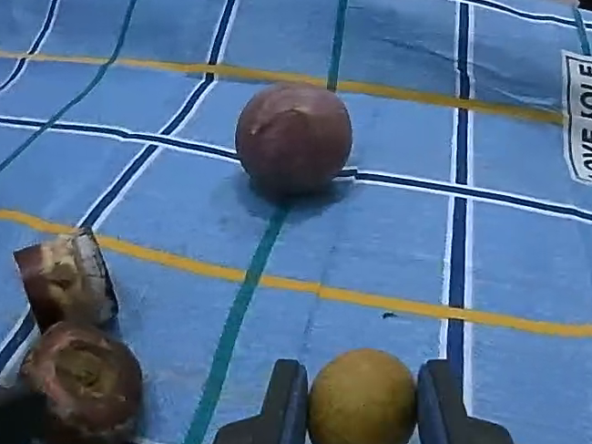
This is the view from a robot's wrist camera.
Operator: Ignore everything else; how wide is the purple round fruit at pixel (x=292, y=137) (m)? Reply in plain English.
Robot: The width of the purple round fruit at pixel (x=292, y=137) is 0.049m.
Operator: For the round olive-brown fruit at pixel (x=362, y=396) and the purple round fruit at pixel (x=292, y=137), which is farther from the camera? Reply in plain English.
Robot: Measured from the camera, the farther of the round olive-brown fruit at pixel (x=362, y=396) and the purple round fruit at pixel (x=292, y=137) is the purple round fruit.
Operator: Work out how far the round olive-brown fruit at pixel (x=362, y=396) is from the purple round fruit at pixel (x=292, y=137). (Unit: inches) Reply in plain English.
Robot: A string stretched from the round olive-brown fruit at pixel (x=362, y=396) to the purple round fruit at pixel (x=292, y=137) would measure 5.2in.
